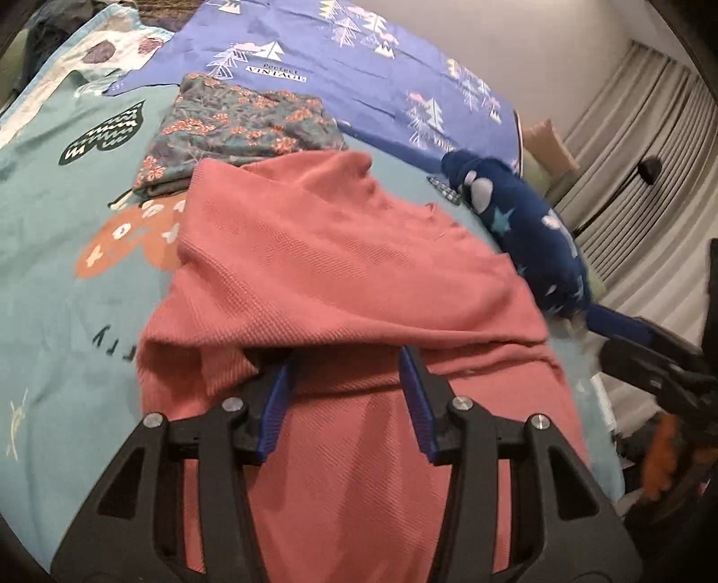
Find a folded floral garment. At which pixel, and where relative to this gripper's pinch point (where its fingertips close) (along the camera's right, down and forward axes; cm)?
[242, 126], offset (-11.4, -20.8, 11.8)

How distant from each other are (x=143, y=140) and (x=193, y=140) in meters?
0.09

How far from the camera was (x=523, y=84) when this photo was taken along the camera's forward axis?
2.990ft

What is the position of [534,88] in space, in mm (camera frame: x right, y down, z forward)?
(992, -1045, 916)

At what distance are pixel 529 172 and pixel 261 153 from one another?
1.39m

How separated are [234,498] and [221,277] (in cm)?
8.8

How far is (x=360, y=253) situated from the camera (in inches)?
6.85

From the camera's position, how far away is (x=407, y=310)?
0.16m

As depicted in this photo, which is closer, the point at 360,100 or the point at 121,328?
the point at 121,328

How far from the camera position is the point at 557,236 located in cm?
30.5

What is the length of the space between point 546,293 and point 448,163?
1.026 ft

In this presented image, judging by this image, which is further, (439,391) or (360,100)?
(360,100)

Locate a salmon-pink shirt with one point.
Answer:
[341,269]

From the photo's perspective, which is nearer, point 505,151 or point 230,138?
point 230,138

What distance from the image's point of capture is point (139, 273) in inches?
4.86

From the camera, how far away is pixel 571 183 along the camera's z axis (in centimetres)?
111.6

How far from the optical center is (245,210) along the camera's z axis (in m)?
0.15

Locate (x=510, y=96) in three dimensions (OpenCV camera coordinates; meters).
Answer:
(0.836, -0.971, 0.980)

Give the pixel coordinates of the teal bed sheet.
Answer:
(54, 215)

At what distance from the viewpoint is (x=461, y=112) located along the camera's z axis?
85.0 cm
